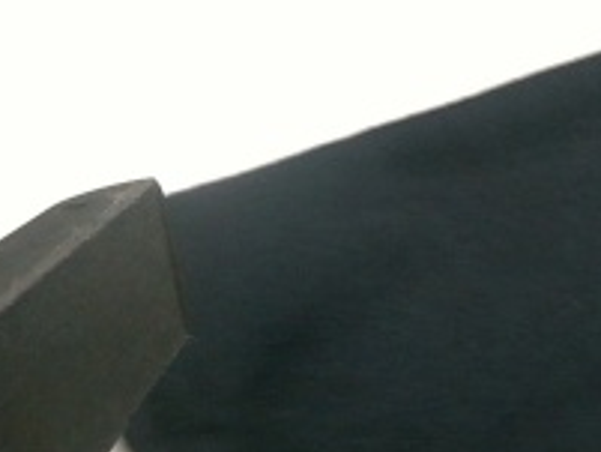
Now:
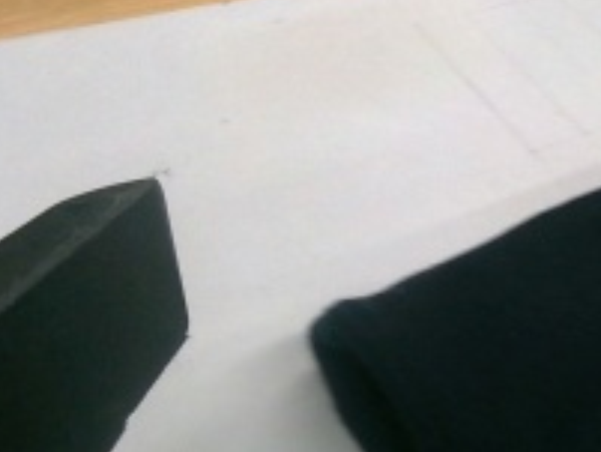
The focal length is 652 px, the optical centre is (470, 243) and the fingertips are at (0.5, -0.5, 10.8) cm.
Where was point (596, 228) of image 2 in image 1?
[385, 158]
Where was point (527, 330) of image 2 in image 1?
[292, 250]
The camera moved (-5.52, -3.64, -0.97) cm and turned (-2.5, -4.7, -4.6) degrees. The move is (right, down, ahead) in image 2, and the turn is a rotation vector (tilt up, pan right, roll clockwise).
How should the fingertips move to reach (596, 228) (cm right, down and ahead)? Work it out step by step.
Match in image 1: (385, 158)
Lens distortion: small
Without the rotation = (385, 158) rotated by (2.5, 4.7, 4.6) degrees = (447, 125)
Disparity in x = 447 - 596 = -149 px
Pixels from centre = 447 - 470 = -23 px
Depth = (focal length * move right - pixels from centre * move ahead) / disparity = (652 * (-5.52) - (-23) * (-0.97)) / (-149) = (-3599.04 - 22.31) / (-149) = -3621.35 / (-149) = 24.3 cm
Right of the camera = (x - centre x) * depth / focal length = (596 - 470) * 24.3 / 652 = 4.7 cm
Down from the camera = (y - centre y) * depth / focal length = (228 - 243) * 24.3 / 652 = -0.6 cm
Offset = (right, down, depth) - fingertips = (4.7, -0.6, 24.3) - (0.5, -0.5, 10.8) = (4.2, -0.1, 13.5) cm
Between the fingers? no
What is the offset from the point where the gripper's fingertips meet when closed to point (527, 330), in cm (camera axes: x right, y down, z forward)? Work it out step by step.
Match in image 1: (292, 250)
Lens distortion: small
Without the rotation = (292, 250) rotated by (2.5, 4.7, 4.6) degrees = (349, 210)
Disparity in x = 349 - 527 = -178 px
Pixels from centre = 349 - 470 = -121 px
Depth = (focal length * move right - pixels from centre * move ahead) / disparity = (652 * (-5.52) - (-121) * (-0.97)) / (-178) = (-3599.04 - 117.37) / (-178) = -3716.41 / (-178) = 20.9 cm
Right of the camera = (x - centre x) * depth / focal length = (527 - 470) * 20.9 / 652 = 1.8 cm
Down from the camera = (y - centre y) * depth / focal length = (330 - 243) * 20.9 / 652 = 2.8 cm
Offset = (right, down, depth) - fingertips = (1.8, 2.8, 20.9) - (0.5, -0.5, 10.8) = (1.3, 3.3, 10.1) cm
Between the fingers? no
